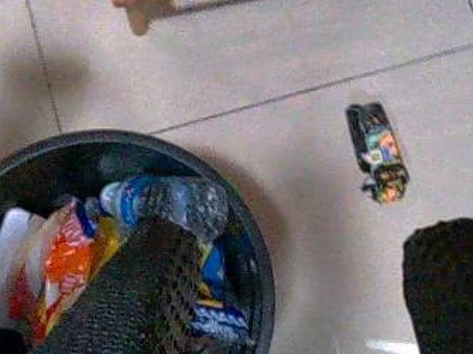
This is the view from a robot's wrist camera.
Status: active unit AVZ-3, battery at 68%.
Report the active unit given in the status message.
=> The active unit is AVZ-3.
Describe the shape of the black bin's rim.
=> Round
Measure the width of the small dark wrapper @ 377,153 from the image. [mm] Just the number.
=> 51
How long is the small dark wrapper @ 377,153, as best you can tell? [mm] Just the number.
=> 120
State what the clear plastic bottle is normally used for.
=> Holding drinks
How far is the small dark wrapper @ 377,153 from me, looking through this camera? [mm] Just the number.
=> 671
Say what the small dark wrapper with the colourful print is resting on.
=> The small dark wrapper is on the tiled floor.
